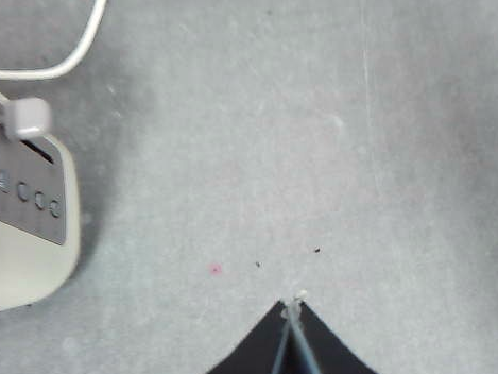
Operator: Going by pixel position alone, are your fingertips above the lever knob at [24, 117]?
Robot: no
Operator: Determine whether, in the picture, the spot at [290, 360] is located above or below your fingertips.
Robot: below
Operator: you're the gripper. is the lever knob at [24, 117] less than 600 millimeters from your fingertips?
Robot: yes
